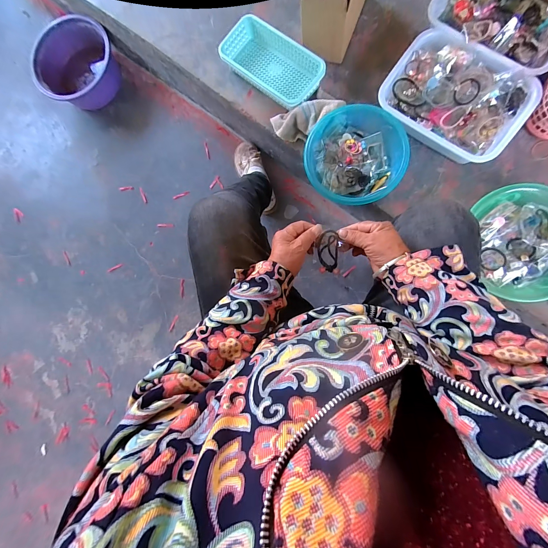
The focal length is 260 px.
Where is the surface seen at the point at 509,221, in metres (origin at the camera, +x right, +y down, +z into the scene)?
(0.516, -0.115, 0.578)

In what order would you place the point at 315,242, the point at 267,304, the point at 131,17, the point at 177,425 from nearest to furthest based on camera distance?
1. the point at 177,425
2. the point at 267,304
3. the point at 315,242
4. the point at 131,17

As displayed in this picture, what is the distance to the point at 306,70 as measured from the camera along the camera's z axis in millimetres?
651

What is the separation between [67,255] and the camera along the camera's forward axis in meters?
0.92

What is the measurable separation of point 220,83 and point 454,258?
730 mm

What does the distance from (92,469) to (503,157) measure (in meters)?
0.91

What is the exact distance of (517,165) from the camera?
618 millimetres

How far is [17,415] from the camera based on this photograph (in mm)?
942

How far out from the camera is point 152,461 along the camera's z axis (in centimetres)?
17.9

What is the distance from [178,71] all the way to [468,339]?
97.4cm

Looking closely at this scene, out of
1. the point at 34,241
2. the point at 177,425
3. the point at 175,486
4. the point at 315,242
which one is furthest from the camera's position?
the point at 34,241

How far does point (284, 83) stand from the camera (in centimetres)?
66.9

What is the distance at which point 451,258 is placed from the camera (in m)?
0.36

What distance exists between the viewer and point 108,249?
89.3cm

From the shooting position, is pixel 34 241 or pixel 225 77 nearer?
pixel 225 77

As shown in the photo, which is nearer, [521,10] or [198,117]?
[521,10]

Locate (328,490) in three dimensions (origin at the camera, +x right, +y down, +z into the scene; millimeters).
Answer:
(25, 99, 118)

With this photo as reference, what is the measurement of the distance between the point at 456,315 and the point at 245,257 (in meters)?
0.30

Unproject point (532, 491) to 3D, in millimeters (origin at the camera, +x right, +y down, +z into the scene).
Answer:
(105, 89, 106)

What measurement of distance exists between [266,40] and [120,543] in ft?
2.97

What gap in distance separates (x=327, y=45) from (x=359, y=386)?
0.79 metres

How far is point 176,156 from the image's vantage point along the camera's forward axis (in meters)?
0.91
